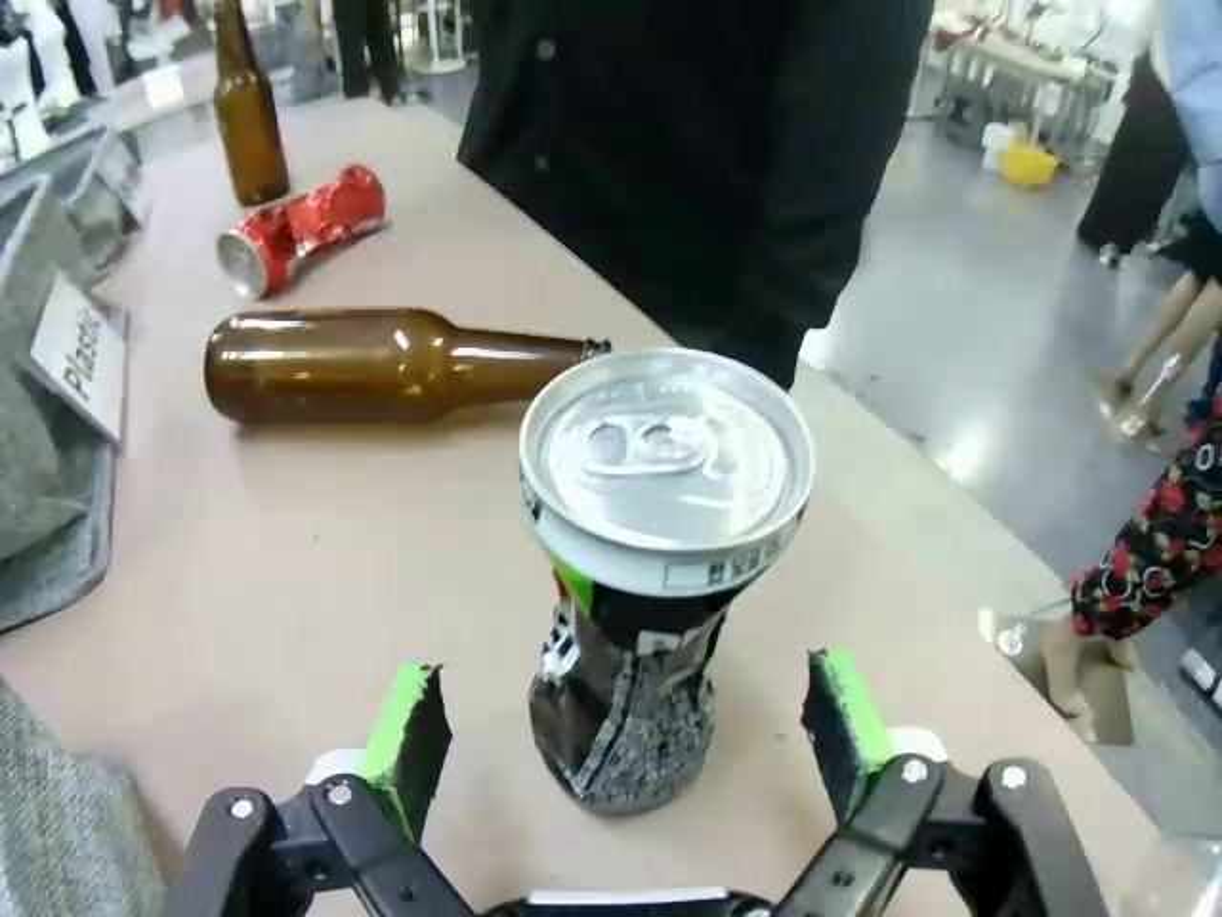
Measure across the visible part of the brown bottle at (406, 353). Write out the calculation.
Actual size ≈ 5.1 cm
Edge pixels: (406, 310), (406, 421)
Size in the image = 421 - 310 = 111 px
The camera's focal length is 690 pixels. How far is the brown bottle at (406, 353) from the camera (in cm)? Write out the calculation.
Distance = focal length · actual size / size in the image = 690 · 5.1 / 111 = 31.7 cm
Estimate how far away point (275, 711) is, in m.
0.21
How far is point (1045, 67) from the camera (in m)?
2.82
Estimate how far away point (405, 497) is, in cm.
28.6
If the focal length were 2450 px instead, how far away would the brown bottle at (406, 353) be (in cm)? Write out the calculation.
Distance = focal length · actual size / size in the image = 2450 · 5.1 / 111 = 112.6 cm
